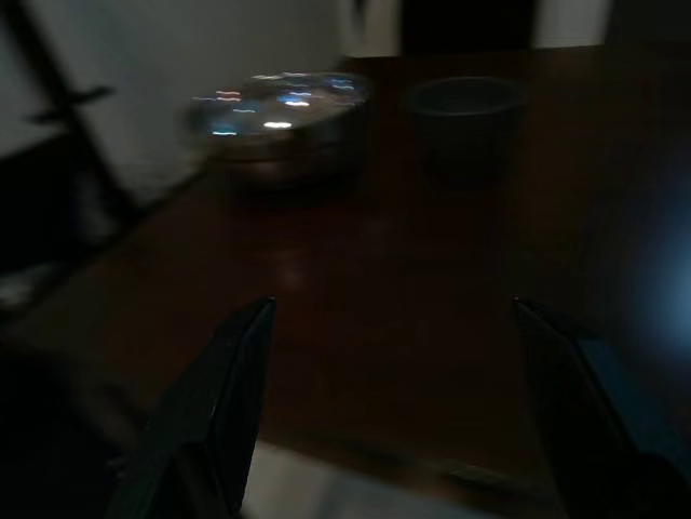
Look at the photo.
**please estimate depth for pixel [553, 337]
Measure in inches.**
around 3.3 in

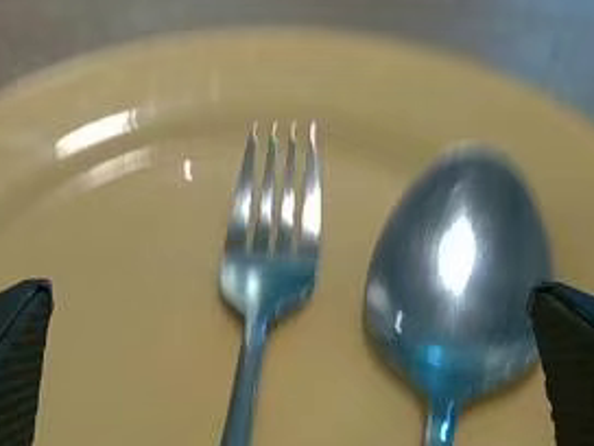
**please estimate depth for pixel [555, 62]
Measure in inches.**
around 10.0 in

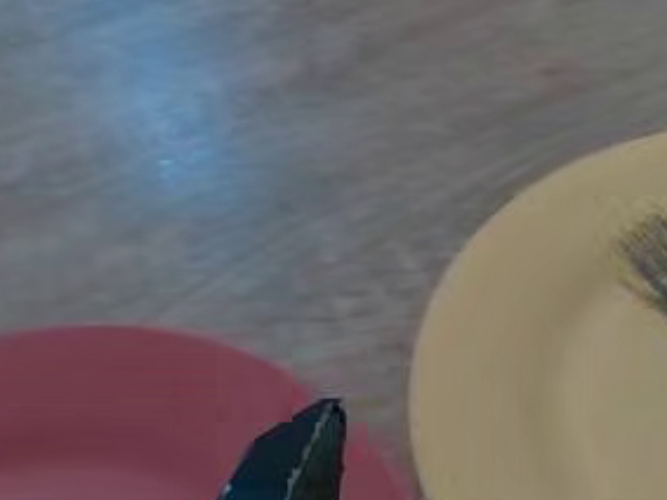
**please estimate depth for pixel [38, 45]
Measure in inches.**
around 17.1 in

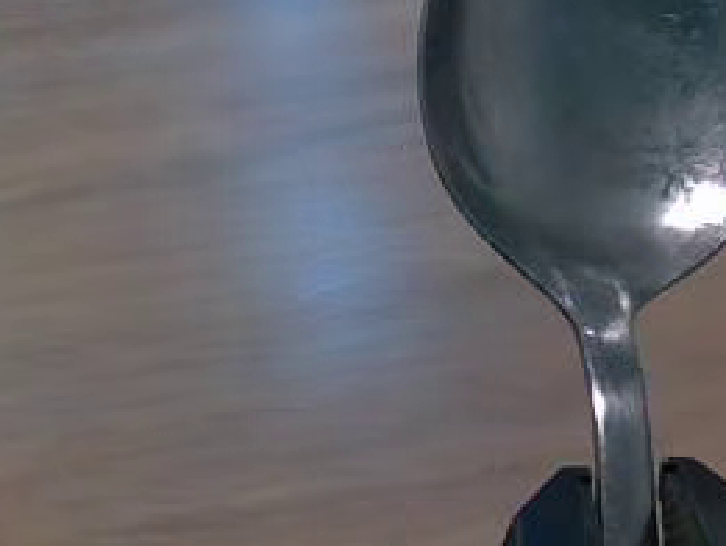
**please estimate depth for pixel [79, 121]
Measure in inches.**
around 16.3 in

